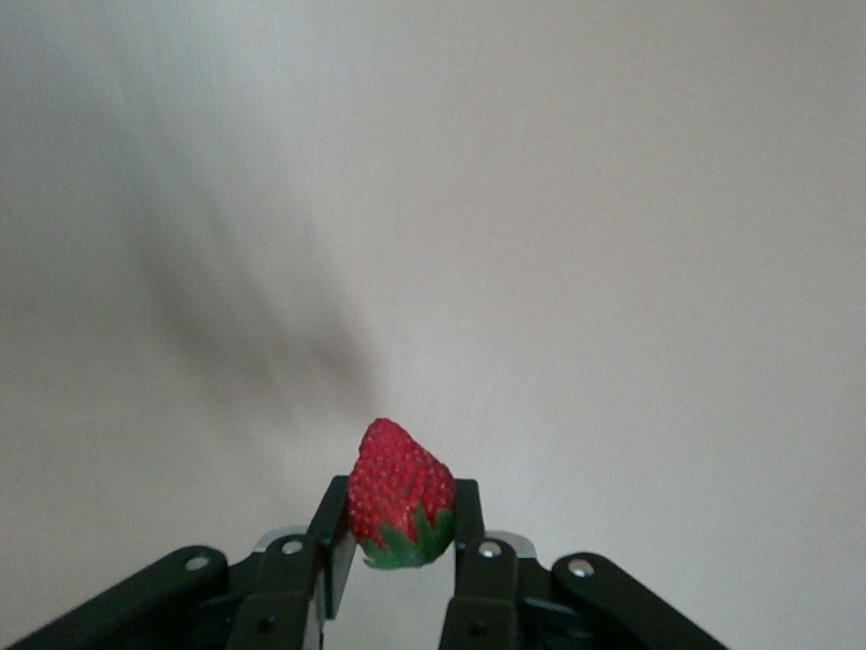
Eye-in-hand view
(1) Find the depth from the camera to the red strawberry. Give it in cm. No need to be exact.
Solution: 13 cm.
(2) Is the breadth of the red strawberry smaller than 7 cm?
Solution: Yes.
